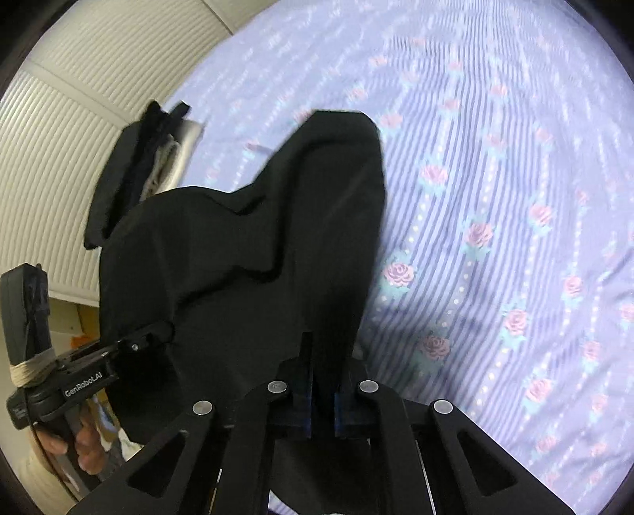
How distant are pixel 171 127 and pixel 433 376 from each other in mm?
470

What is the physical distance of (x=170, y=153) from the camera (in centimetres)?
31.4

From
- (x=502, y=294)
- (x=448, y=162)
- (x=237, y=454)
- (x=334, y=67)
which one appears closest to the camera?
(x=237, y=454)

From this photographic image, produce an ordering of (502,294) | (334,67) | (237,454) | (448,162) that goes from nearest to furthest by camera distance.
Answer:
(237,454) → (502,294) → (448,162) → (334,67)

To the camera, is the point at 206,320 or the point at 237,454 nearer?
the point at 237,454

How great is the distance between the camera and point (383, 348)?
0.18 m

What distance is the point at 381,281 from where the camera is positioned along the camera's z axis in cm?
19.0

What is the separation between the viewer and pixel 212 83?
39.0cm

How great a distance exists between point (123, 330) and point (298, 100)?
319 mm

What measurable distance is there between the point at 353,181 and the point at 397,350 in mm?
132

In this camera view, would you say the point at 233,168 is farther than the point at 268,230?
Yes

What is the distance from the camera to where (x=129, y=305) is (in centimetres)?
15.4

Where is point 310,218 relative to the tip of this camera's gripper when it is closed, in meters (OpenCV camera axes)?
(-0.008, -0.076, 0.045)

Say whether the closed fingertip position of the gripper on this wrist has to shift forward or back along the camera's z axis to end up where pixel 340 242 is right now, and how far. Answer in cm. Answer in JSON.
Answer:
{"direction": "forward", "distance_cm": 2.8}

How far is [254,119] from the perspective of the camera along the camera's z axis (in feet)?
0.92

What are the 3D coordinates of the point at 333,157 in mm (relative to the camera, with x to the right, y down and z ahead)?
(11, -92, 181)

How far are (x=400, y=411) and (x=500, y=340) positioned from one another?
0.14 m

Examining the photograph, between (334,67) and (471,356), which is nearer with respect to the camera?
(471,356)

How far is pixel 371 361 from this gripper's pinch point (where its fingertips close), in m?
0.07

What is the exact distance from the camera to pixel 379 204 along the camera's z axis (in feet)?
0.55

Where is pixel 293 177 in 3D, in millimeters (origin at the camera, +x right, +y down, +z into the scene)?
(-21, -76, 185)

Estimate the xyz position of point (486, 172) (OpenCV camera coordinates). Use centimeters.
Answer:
(14.3, -8.5, 16.0)

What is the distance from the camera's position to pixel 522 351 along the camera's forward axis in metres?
0.13

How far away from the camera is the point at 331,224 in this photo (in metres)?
0.16

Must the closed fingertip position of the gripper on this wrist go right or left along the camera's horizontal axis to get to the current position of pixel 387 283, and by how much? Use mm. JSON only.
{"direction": "right", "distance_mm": 52}

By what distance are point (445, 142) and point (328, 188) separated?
0.12m

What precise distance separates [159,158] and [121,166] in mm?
66
